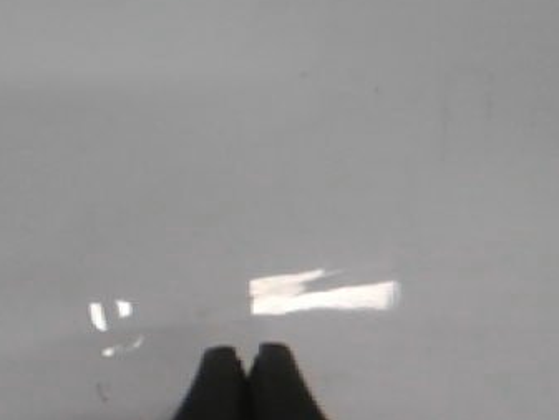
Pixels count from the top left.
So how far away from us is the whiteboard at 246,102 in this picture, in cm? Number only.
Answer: 15
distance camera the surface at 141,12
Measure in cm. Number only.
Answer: 14
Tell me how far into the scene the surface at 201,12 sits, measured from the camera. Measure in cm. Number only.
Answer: 15
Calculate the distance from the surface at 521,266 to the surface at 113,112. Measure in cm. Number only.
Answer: 8
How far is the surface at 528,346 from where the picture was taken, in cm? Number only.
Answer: 16
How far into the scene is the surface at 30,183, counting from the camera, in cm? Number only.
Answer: 15
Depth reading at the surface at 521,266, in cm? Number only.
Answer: 16
